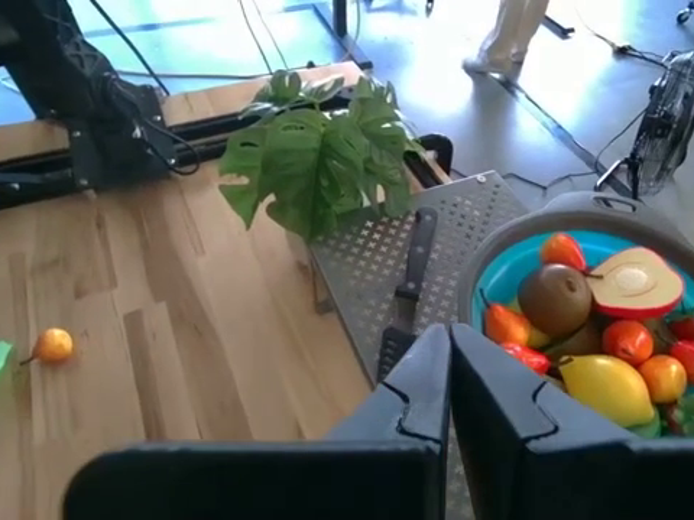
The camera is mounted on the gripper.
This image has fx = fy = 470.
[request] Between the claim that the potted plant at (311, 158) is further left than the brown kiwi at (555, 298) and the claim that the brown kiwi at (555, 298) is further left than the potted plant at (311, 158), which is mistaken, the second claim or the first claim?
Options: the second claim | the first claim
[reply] the second claim
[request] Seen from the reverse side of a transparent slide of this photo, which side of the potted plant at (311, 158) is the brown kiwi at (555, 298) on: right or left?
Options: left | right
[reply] left
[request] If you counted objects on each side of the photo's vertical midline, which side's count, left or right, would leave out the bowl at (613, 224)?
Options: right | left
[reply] left
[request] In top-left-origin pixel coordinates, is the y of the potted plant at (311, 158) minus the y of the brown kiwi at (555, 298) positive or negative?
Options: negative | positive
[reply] negative
